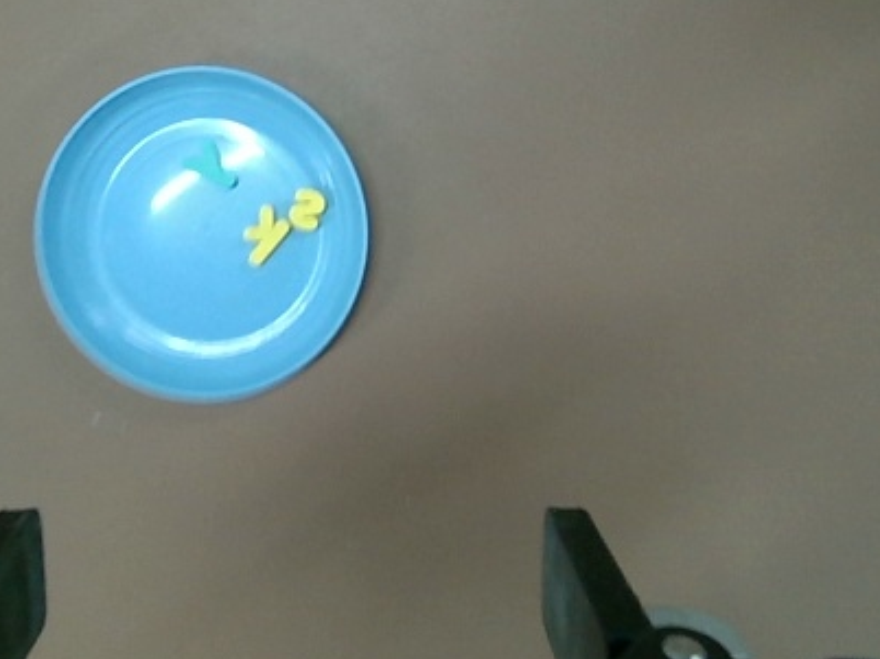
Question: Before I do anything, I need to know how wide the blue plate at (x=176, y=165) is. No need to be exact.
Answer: about 20 cm

